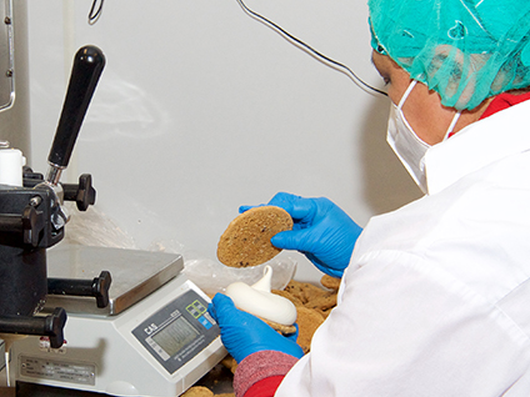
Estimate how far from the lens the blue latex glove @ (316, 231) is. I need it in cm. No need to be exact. Approx. 138 centimetres
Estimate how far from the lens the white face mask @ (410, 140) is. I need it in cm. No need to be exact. Approx. 111 centimetres
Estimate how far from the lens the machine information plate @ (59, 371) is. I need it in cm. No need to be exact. Approx. 128 centimetres
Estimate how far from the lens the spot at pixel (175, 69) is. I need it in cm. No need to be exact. Approx. 172 centimetres
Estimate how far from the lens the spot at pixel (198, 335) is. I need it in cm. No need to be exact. Approx. 132 centimetres
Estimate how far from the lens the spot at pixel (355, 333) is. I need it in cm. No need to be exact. Approx. 95 centimetres
